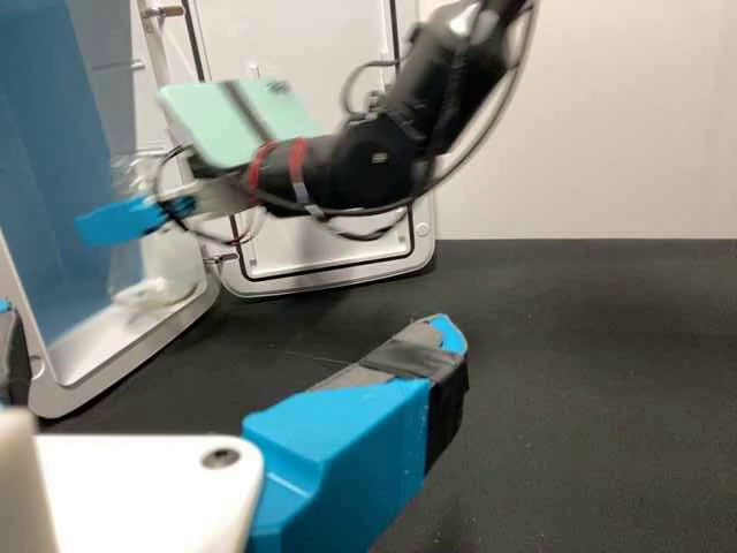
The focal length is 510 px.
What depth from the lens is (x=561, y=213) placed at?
718 mm

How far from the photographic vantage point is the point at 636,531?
10.93 inches

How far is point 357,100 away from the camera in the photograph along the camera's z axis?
1.899 feet

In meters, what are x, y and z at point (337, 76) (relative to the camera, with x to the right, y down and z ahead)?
(-0.031, -0.221, 0.568)

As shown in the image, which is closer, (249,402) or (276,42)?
(249,402)

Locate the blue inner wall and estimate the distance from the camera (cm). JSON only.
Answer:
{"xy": [46, 173], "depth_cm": 58.8}

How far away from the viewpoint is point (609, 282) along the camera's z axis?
571 millimetres

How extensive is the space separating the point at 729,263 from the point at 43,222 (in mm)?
777

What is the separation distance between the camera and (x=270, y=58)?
21.70 inches

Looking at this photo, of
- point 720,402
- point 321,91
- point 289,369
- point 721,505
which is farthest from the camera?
point 321,91

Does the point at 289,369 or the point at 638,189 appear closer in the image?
the point at 289,369

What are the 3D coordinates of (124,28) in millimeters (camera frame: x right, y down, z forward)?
(-242, -251, 525)

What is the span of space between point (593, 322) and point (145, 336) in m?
0.437

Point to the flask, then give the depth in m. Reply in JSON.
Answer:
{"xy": [150, 271], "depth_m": 0.638}

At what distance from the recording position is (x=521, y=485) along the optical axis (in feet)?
1.035

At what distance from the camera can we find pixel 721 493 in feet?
0.966

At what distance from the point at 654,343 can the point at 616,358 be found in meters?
0.044

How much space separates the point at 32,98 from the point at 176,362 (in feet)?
1.088

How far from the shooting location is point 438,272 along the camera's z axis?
0.657 meters
